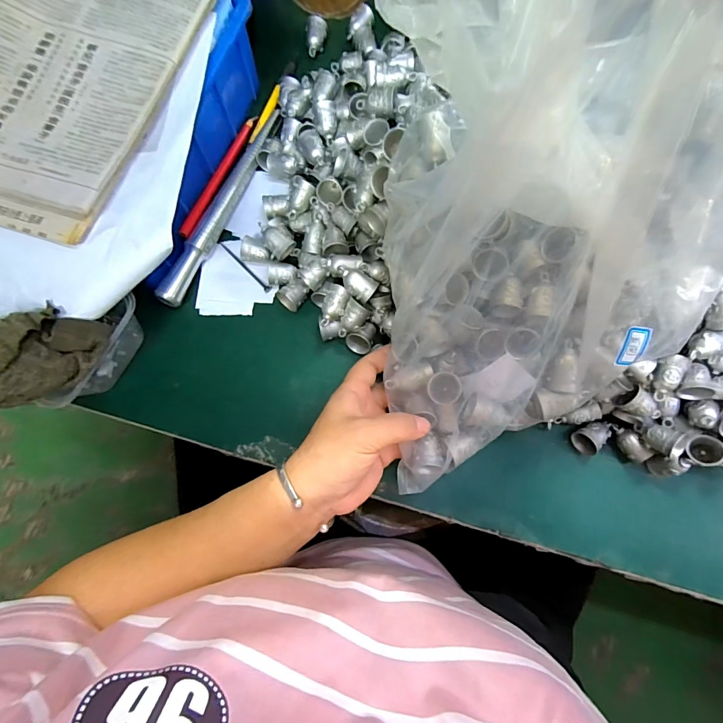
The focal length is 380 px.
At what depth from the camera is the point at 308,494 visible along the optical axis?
0.801 ft

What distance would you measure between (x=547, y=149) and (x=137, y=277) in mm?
293

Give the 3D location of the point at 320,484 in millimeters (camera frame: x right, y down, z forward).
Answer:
(-26, 80, 243)

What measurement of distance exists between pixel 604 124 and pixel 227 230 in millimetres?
342

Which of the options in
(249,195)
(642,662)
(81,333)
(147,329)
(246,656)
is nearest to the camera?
(246,656)

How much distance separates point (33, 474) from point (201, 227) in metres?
1.089

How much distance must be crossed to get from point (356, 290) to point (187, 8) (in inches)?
10.73

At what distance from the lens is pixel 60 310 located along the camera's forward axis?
0.307 m

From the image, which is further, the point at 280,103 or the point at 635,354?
the point at 280,103

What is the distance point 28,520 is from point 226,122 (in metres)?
1.189

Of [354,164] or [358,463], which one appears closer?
[358,463]

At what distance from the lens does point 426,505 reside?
13.23 inches

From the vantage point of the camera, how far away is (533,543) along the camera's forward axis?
1.056 feet

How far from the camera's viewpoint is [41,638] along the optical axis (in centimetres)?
19.8

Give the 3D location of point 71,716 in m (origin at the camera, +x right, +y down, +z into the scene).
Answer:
(-0.108, 0.132, 0.140)

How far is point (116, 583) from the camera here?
0.235 meters

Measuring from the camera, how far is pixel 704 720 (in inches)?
31.49

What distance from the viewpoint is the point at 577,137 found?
16.4cm

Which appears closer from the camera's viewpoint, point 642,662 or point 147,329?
point 147,329

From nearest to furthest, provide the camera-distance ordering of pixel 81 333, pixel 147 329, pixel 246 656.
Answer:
pixel 246 656 → pixel 81 333 → pixel 147 329

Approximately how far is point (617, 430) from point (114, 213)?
0.457m

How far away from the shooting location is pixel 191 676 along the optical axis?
16.1cm

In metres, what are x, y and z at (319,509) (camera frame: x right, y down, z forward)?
(-0.028, 0.099, 0.252)
